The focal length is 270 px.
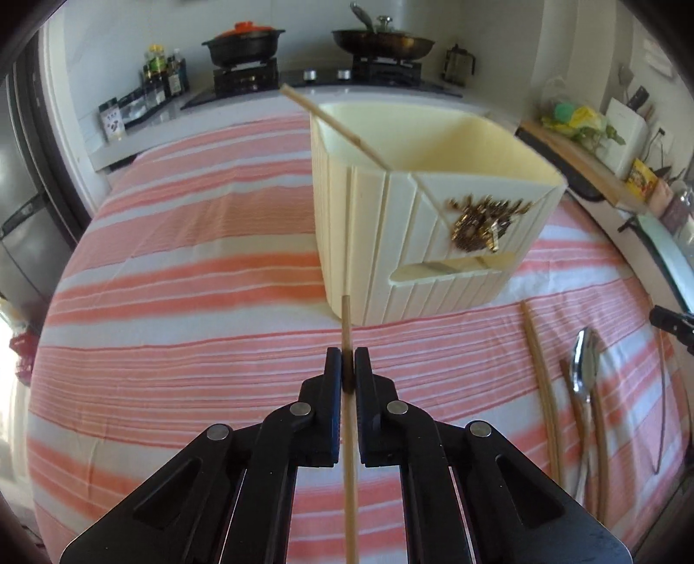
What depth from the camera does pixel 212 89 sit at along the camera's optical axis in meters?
0.565

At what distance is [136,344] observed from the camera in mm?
170

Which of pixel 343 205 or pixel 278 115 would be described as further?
pixel 278 115

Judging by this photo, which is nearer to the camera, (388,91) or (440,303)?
(440,303)

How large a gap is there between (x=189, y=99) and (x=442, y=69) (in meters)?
0.997

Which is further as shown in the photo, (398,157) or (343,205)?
(398,157)

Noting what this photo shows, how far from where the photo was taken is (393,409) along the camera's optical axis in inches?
2.82

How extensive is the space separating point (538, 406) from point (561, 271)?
174 millimetres

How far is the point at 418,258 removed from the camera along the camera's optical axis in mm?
142

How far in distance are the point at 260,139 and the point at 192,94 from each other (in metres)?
0.543

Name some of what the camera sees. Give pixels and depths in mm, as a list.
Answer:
- cream holder (416, 208): 114 mm

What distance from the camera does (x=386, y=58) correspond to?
0.570 metres

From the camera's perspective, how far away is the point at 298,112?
1.522 feet

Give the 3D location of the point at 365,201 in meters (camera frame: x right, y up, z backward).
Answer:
(0.009, 0.037, -0.110)

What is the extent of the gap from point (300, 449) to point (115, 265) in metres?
0.300

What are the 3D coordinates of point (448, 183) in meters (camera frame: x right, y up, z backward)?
(0.045, 0.045, -0.104)

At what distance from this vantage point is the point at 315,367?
0.174 metres

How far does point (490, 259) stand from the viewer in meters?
0.157
